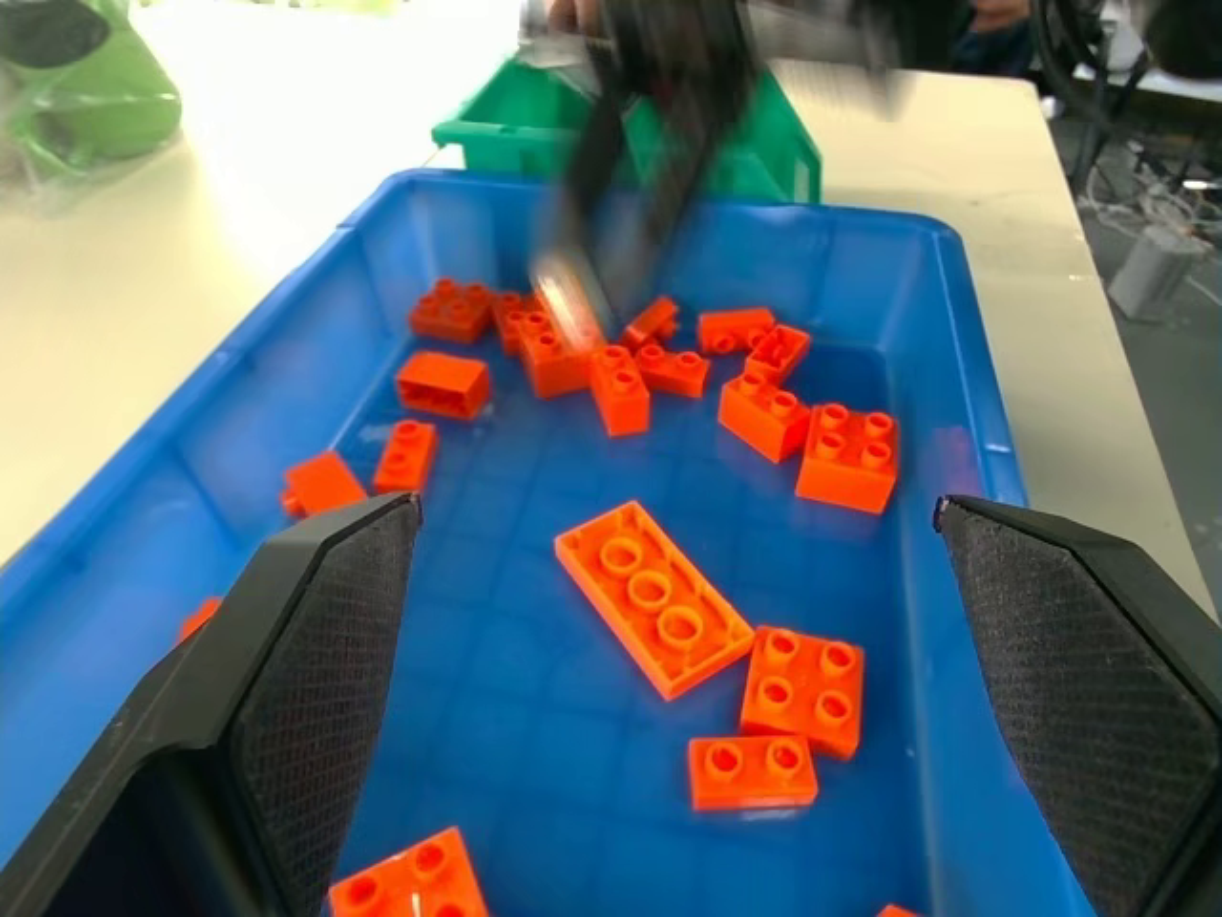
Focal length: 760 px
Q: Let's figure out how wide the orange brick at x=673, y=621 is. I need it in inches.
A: about 1.2in
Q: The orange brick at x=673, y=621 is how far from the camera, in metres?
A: about 0.218m
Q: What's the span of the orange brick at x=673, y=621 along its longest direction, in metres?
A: about 0.060m
